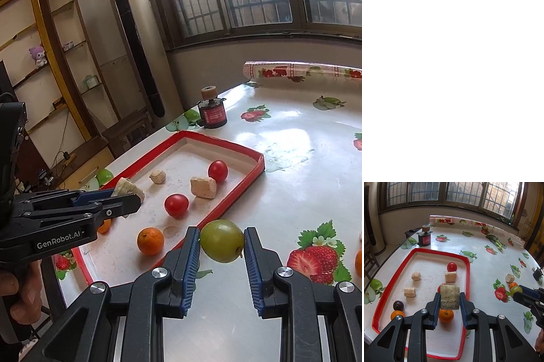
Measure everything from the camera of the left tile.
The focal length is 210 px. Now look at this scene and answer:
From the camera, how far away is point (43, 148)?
5.904 ft

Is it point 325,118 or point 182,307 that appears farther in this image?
point 325,118

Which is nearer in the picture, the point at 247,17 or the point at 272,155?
the point at 272,155

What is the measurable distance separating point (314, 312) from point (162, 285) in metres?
0.059

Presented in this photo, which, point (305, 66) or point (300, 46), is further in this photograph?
point (300, 46)

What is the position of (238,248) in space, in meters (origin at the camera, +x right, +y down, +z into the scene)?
(0.031, 0.038, 0.109)

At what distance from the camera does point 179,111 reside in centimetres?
217.2

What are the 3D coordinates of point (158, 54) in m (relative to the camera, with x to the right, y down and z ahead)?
(-0.267, -1.208, 1.750)

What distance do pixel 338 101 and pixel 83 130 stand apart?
216.7 cm

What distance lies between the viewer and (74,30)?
4.747 feet

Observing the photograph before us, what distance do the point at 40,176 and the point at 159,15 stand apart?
6.311 feet

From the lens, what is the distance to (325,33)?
0.794 meters

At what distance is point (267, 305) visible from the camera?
62 mm

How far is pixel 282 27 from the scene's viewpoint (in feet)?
3.445

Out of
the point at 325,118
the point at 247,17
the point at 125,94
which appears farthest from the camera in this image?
the point at 125,94

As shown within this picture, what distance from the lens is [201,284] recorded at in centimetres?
21.0

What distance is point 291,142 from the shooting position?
1.093 ft

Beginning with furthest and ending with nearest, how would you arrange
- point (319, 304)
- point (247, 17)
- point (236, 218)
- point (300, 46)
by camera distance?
point (247, 17), point (300, 46), point (236, 218), point (319, 304)

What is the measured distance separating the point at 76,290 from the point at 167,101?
201.5 cm

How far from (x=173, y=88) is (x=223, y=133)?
1800 millimetres

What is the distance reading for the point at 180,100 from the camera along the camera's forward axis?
2.326 meters

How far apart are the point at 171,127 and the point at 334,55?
45.38 inches

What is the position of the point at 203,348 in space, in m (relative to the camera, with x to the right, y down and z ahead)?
(0.013, 0.164, 0.155)
